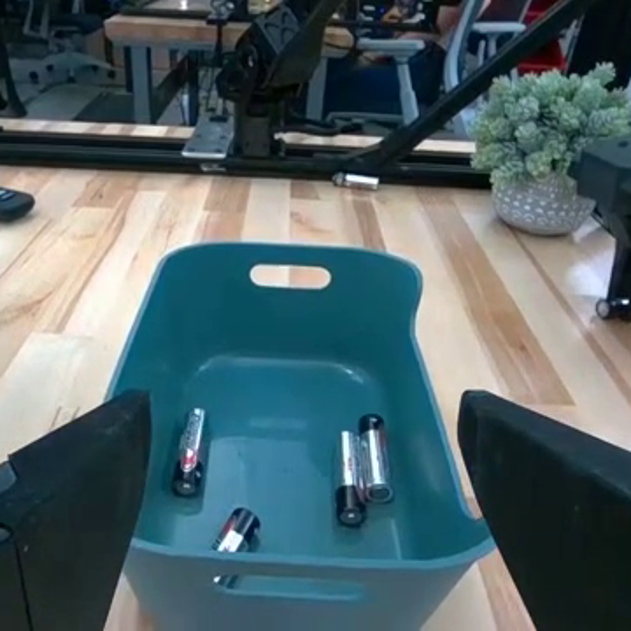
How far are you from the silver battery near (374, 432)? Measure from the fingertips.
Measured at the fingertips, my distance to the silver battery near (374, 432) is 20.1 cm.

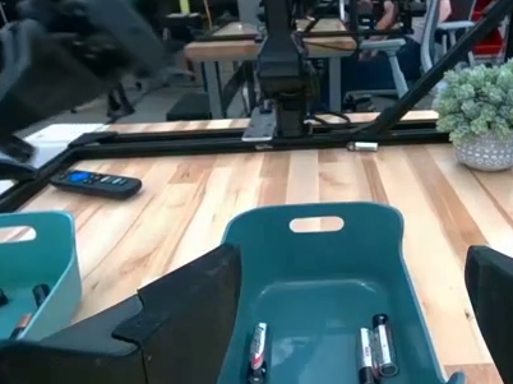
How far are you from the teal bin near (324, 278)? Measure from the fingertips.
Measured at the fingertips, my distance to the teal bin near (324, 278) is 28.0 cm.

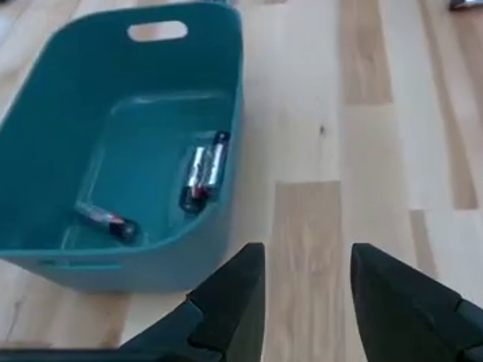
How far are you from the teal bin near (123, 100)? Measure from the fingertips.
Measured at the fingertips, my distance to the teal bin near (123, 100) is 31.4 cm.

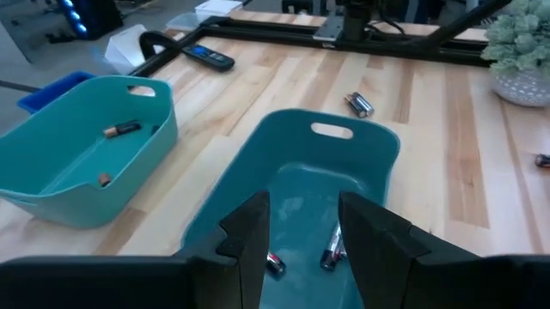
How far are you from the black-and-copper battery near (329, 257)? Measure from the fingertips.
Measured at the fingertips, my distance to the black-and-copper battery near (329, 257) is 17.1 cm.

